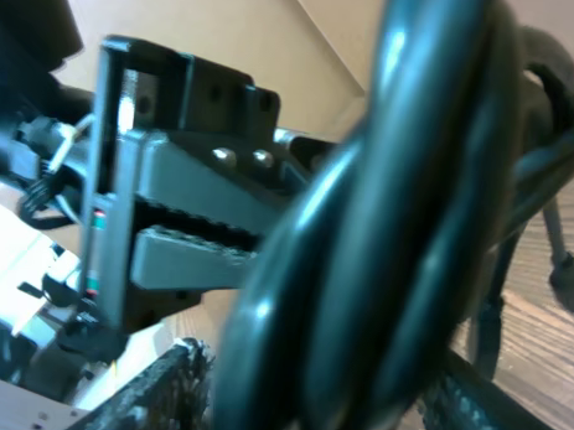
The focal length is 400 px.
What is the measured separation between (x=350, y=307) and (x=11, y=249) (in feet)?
11.94

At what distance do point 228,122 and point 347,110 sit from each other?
0.94 meters

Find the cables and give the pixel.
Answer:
(412, 216)

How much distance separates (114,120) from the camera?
136 mm

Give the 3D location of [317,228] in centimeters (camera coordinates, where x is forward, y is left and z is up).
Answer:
(6.0, -0.5, -0.2)

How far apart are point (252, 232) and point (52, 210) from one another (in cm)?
9.5

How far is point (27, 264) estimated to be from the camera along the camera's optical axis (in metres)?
3.14

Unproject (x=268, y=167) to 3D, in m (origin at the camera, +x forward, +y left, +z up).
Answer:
(0.151, 0.007, 0.018)

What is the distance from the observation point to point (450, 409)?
0.07 meters

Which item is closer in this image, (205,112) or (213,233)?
(213,233)

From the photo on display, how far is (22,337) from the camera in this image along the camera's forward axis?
9.992ft

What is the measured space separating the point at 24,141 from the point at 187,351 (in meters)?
0.13

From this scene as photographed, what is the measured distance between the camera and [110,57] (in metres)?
0.13

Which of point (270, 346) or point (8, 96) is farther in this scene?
point (8, 96)

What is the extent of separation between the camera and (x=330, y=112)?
1083 mm

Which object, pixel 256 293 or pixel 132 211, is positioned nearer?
pixel 256 293

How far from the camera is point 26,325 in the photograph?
3.06 metres

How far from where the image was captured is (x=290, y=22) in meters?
0.99
